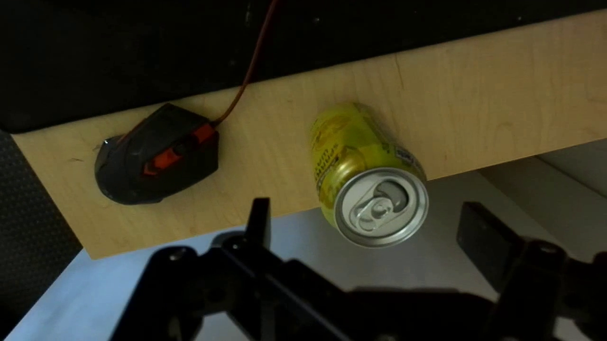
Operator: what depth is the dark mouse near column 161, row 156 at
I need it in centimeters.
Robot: ~27cm
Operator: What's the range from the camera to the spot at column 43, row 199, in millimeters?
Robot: ~1158mm
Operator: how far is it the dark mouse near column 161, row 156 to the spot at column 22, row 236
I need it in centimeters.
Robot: ~131cm
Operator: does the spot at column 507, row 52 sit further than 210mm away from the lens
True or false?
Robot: true
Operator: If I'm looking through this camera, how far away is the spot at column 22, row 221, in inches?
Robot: ~47in
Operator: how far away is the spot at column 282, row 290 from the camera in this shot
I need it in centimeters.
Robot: ~9cm
